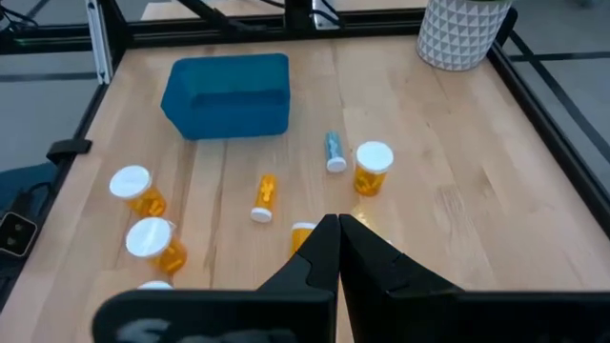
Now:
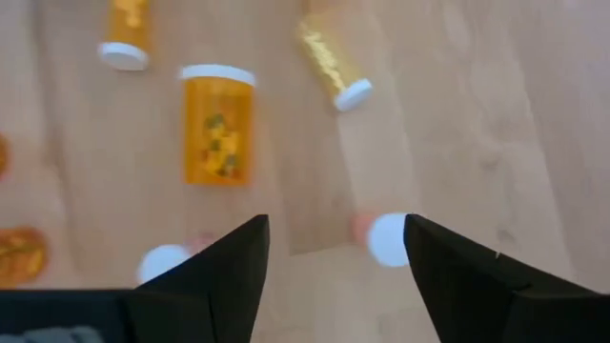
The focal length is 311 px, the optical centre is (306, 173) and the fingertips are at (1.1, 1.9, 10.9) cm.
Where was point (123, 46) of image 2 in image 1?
[261, 209]
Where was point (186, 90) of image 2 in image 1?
[293, 234]
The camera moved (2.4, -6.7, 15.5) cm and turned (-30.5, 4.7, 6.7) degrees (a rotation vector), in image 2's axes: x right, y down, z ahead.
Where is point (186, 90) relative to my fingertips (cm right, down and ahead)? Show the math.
Match in image 1: (293, 234)
Lens distortion: small
Without the rotation = (293, 234) rotated by (30.5, -4.7, -6.7) degrees = (263, 66)
Parallax in x = 263 - 186 = 77 px
Pixels from centre = 263 - 306 = -43 px
Depth = (focal length * move right - pixels from centre * move ahead) / parallax = (311 * 2.4 - (-43) * 15.5) / 77 = (746.4 - (-666.5)) / 77 = 1412.9 / 77 = 18.3 cm
Right of the camera = (x - centre x) * depth / focal length = (186 - 306) * 18.3 / 311 = -7.1 cm
Down from the camera = (y - centre y) * depth / focal length = (90 - 173) * 18.3 / 311 = -4.9 cm
Offset = (right, down, depth) - fingertips = (-7.1, -4.9, 18.3) - (1.1, 1.9, 10.9) = (-8.2, -6.8, 7.4) cm
Between the fingers? no
